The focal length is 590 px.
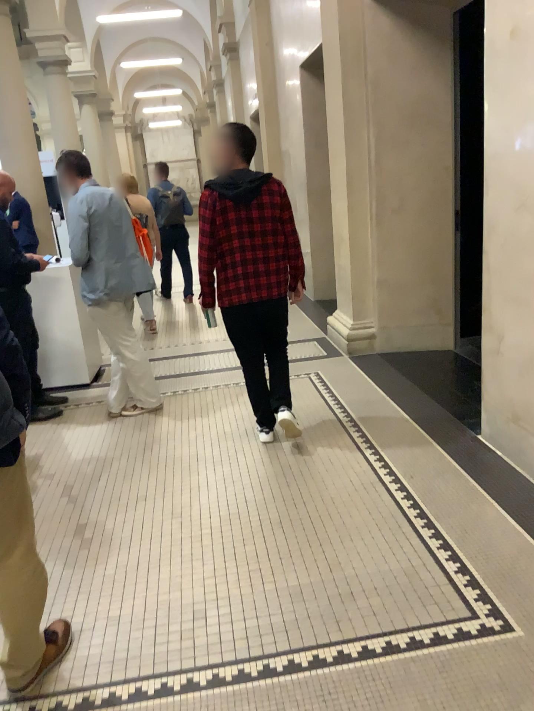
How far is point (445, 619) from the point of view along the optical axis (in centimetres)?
200

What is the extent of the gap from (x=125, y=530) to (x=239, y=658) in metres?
0.97

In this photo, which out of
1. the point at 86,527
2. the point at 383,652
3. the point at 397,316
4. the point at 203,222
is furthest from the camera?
the point at 397,316

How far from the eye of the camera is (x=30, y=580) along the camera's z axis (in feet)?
5.69

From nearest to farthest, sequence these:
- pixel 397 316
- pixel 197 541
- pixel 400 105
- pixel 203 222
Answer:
1. pixel 197 541
2. pixel 203 222
3. pixel 400 105
4. pixel 397 316

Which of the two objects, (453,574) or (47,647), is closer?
(47,647)

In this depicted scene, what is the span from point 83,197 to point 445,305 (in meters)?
2.93

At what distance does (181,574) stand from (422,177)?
352cm

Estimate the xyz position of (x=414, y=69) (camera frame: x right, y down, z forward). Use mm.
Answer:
(1079, -2097, 4379)

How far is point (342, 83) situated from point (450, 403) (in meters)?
2.60

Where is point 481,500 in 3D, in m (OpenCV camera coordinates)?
(0.96, 0.66, 2.68)

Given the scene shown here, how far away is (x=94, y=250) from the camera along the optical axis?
12.2ft

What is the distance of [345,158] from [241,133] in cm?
184

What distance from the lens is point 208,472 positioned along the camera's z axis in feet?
10.5

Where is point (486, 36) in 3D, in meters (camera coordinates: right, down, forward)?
(0.96, -1.39, 2.60)

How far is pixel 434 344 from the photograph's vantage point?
4.95 meters

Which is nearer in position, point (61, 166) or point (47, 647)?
point (47, 647)

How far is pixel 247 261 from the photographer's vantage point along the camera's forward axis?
3.10 m

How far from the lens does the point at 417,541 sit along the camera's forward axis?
243 centimetres

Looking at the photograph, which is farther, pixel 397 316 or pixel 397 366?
pixel 397 316

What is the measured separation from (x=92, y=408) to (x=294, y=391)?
4.92 ft

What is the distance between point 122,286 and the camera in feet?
12.6

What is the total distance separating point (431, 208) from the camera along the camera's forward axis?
465 centimetres
